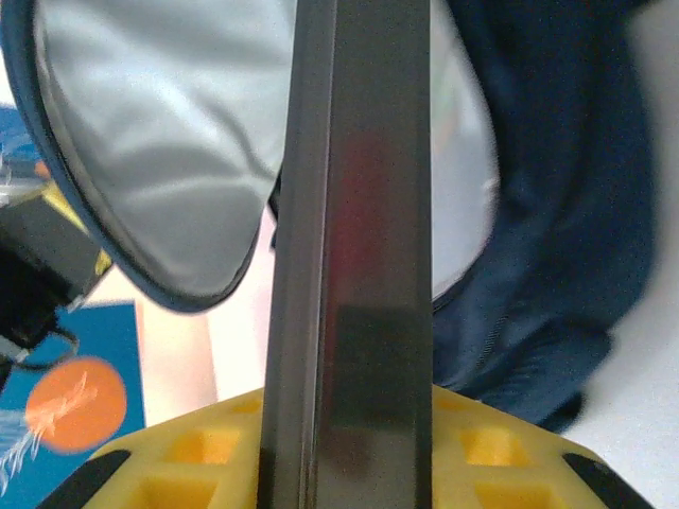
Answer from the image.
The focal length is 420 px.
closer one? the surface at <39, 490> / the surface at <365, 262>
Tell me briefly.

The surface at <365, 262> is the nearer one.

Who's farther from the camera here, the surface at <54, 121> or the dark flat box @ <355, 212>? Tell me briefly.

The surface at <54, 121> is farther.

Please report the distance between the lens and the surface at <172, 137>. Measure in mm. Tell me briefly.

Maybe 220mm.

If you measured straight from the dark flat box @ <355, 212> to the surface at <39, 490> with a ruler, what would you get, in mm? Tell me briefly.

Best guess: 912mm.

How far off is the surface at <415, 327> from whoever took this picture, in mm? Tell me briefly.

The depth is 68mm.

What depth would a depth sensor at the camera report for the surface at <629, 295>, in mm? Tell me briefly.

The depth is 193mm.

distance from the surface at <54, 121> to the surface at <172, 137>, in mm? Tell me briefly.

Close to 52mm.

